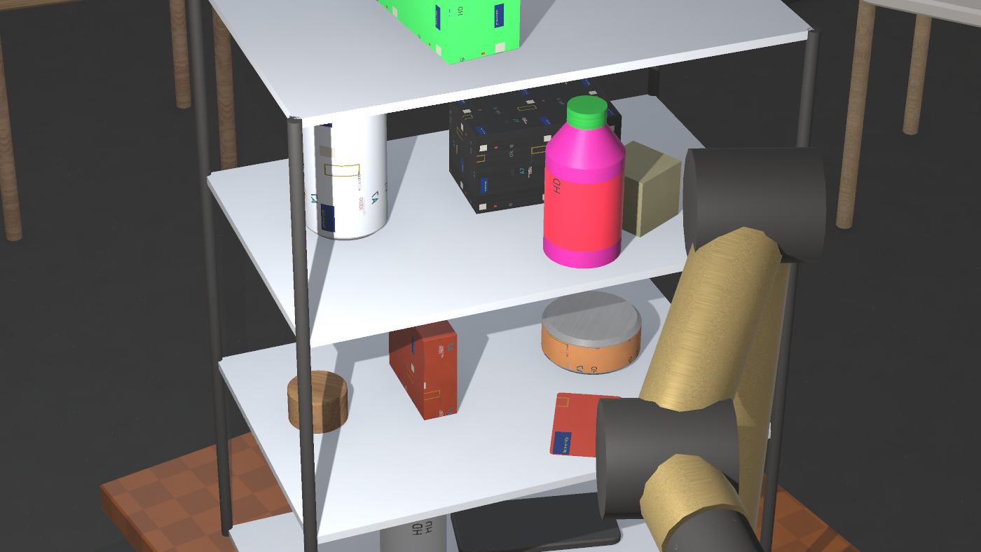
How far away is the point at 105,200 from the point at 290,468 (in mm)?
2329

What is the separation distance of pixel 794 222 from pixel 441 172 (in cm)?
44.4

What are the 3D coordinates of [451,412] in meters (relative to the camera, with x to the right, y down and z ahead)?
(-0.032, 0.113, 1.923)

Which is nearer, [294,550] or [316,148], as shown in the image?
[316,148]

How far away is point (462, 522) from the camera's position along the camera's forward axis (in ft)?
6.83

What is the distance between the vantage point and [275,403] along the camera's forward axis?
193.5 cm

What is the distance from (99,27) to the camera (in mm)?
4690

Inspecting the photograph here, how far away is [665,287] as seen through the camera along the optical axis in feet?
12.77

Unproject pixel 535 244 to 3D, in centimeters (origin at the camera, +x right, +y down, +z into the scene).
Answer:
(3.5, -2.4, 180.6)

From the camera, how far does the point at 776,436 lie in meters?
1.91

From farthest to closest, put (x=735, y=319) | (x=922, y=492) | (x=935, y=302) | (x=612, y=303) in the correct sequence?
1. (x=935, y=302)
2. (x=922, y=492)
3. (x=612, y=303)
4. (x=735, y=319)

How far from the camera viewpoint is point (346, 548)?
2.06 meters

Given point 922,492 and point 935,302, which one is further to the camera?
point 935,302

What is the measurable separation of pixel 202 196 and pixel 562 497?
453 mm

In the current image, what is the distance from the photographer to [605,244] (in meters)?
1.77

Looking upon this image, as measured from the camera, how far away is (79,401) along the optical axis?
3598 millimetres

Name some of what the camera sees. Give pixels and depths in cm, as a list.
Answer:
- bottle (584, 188): 174.0 cm
- box (427, 366): 189.0 cm

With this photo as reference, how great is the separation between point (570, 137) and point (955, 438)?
6.393 ft
